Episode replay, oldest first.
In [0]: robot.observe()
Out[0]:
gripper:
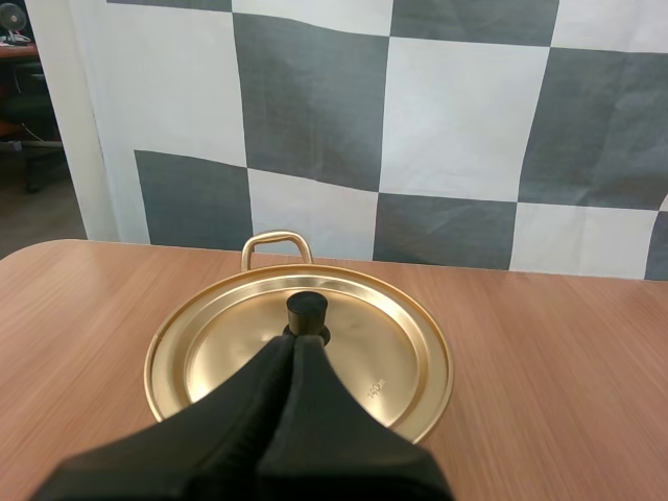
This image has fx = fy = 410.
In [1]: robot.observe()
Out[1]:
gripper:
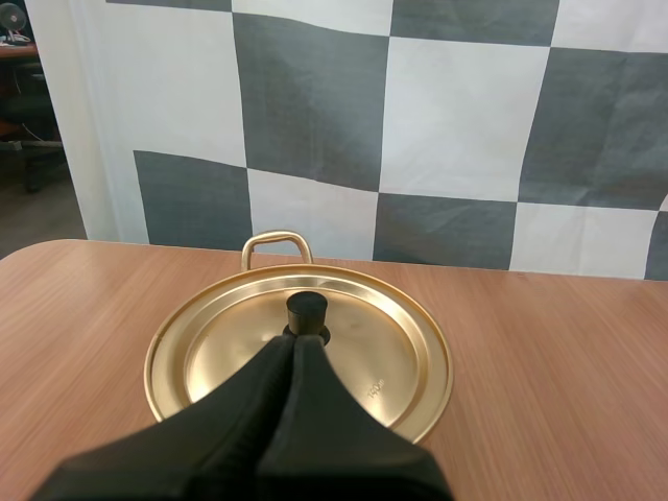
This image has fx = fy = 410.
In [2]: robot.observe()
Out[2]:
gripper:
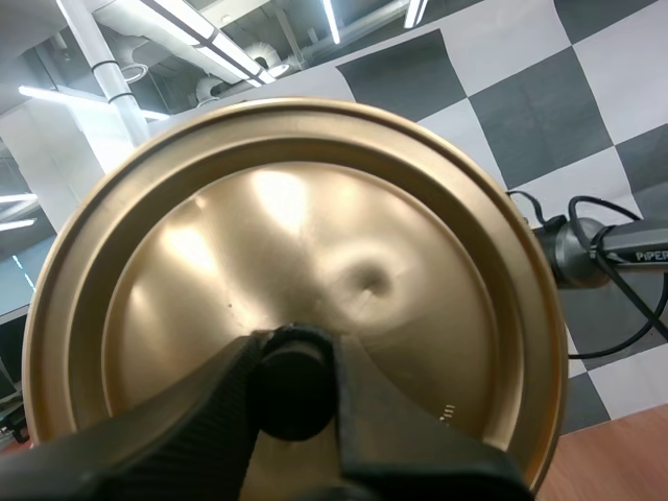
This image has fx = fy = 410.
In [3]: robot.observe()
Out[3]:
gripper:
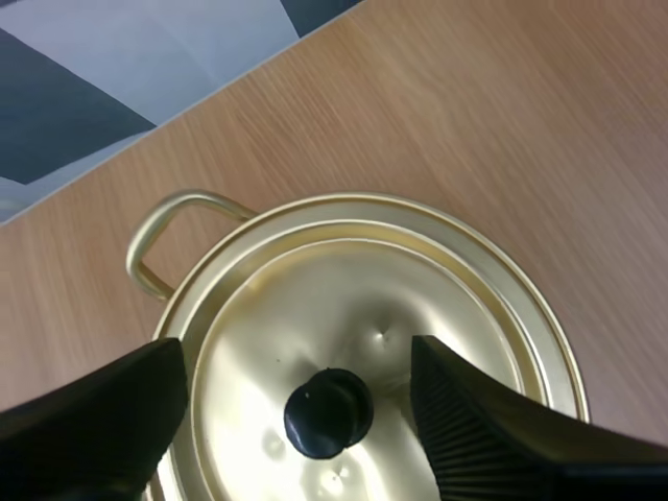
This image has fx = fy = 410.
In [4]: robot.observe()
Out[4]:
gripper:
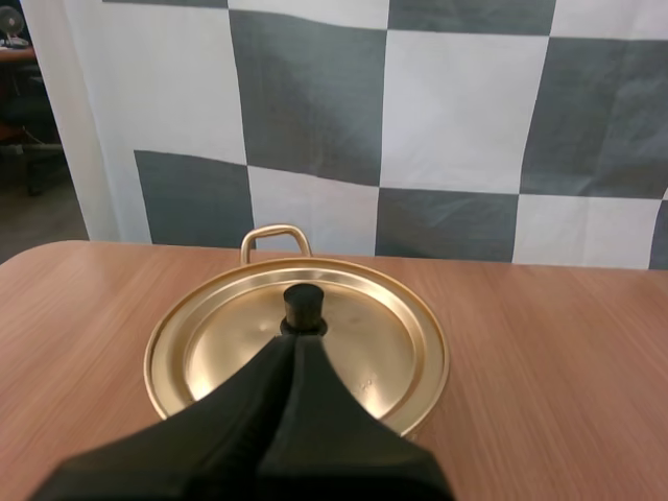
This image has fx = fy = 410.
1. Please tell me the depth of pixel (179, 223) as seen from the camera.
537 mm.
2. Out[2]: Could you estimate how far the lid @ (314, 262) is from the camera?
149 mm.
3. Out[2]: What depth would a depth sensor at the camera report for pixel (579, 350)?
635 mm.
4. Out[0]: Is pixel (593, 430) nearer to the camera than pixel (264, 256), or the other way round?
Pixel (593, 430).
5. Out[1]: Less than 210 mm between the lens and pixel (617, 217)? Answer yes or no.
No.
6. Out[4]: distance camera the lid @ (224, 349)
237 mm.
